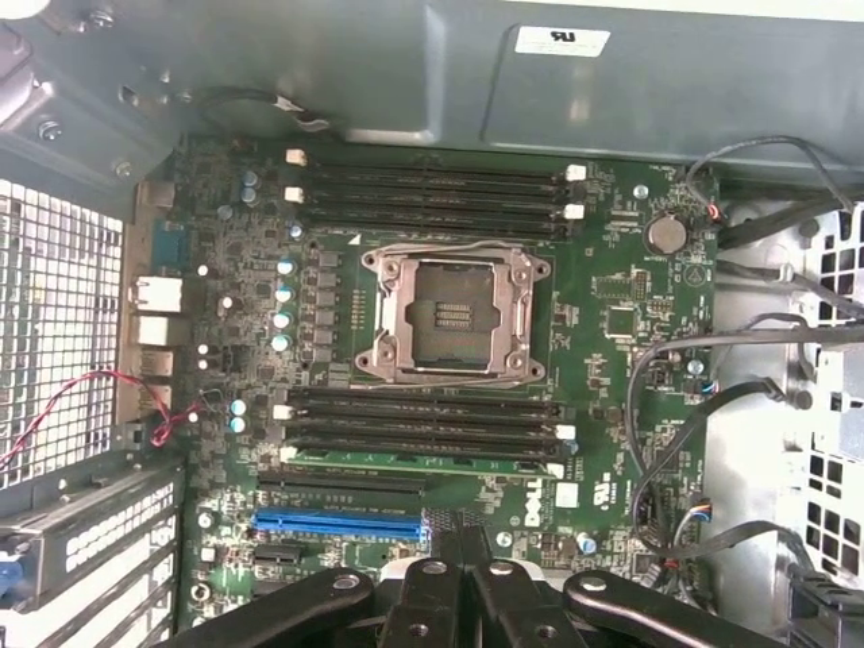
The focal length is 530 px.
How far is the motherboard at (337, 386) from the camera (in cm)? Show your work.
Physical span ≈ 25.0 cm
Endpoints: (170, 382), (625, 393)
Span in pixels = sqrt((625 - 170)^2 + (393 - 382)^2) = 455 px
Distance = focal length * physical span / span in pixels = 530 * 25.0 / 455 = 29.1 cm
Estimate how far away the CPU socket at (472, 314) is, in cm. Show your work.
Physical span ≈ 8.3 cm
Endpoints: (377, 309), (529, 317)
Span in pixels = sqrt((529 - 377)^2 + (317 - 309)^2) = 152 px
Distance = focal length * physical span / span in pixels = 530 * 8.3 / 152 = 28.9 cm
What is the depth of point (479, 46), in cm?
19.5
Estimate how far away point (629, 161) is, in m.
0.297
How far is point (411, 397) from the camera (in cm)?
29.4
